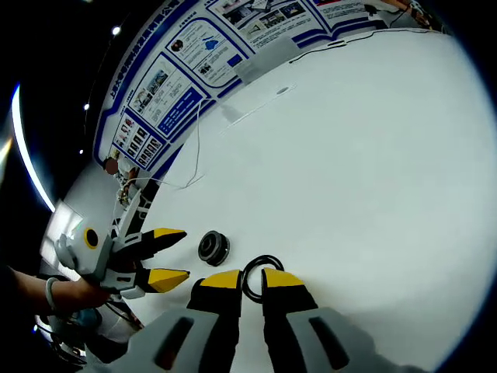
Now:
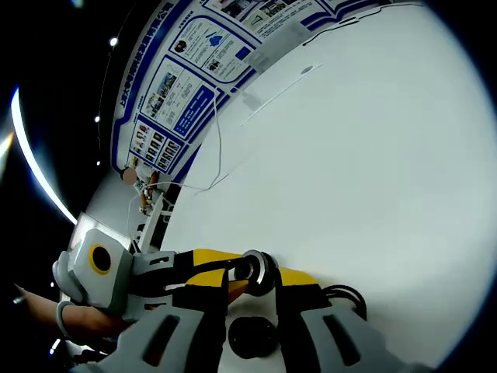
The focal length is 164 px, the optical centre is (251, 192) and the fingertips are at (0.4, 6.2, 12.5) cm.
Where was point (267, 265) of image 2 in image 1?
[220, 241]
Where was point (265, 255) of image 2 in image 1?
[221, 234]
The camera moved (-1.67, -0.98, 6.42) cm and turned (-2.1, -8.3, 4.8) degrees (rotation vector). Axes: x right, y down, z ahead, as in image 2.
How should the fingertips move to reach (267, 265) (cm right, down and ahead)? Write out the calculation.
Same point in image 1: (220, 241)
Lens distortion: too large to triangulate
Depth by eye ≈ 12.8 cm
Right of the camera ≈ 1.3 cm
Down from the camera ≈ 6.2 cm
Offset = (right, down, depth) - fingertips = (1.3, 6.2, 12.8) - (0.4, 6.2, 12.5) = (0.9, 0.0, 0.3) cm
Would closing now pinch that exact spot? yes
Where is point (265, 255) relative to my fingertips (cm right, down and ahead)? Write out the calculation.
Same point in image 1: (221, 234)
Lens distortion: small
Without the rotation = (221, 234) rotated by (2.1, 8.3, -4.8) degrees = (248, 228)
Shift in y = 228 - 255 = -27 px
Pixels from centre = 228 - 192 = 36 px
Depth = (focal length * move down - pixels from centre * move ahead) / shift = (164 * (-0.98) - 36 * 6.42) / (-27) = (-160.72 - 231.12) / (-27) = -391.84 / (-27) = 14.5 cm
Right of the camera ≈ 1.3 cm
Down from the camera ≈ 5.9 cm
Offset = (right, down, depth) - fingertips = (1.3, 5.9, 14.5) - (0.4, 6.2, 12.5) = (0.9, -0.3, 2.0) cm
Would closing now pinch that exact spot? no
